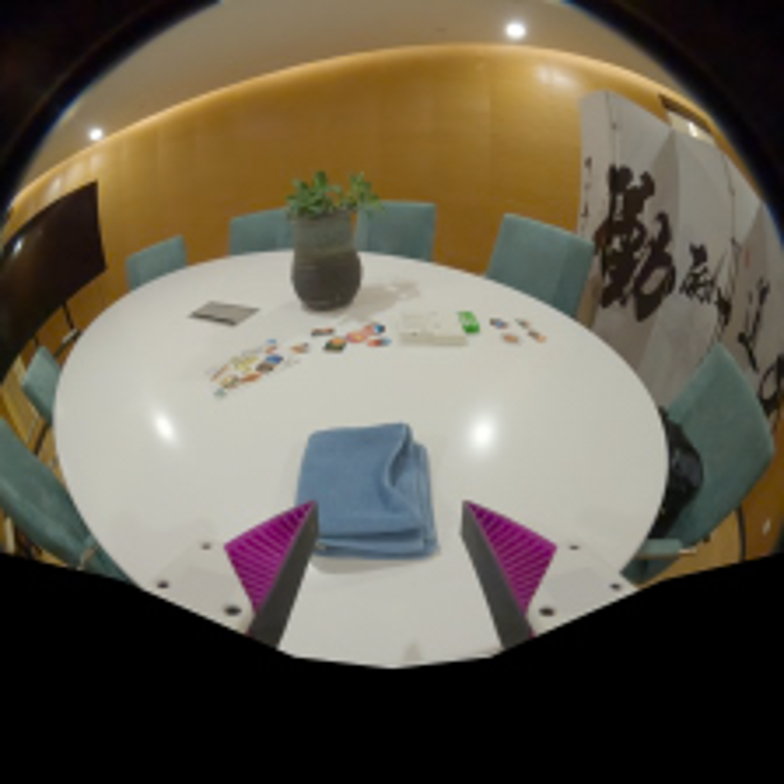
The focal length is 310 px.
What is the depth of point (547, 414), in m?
0.519
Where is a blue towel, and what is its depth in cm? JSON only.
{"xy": [369, 484], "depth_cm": 38.4}
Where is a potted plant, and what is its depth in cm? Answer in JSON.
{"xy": [327, 271], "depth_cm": 74.6}
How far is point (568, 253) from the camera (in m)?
1.056
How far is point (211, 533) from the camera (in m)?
0.342
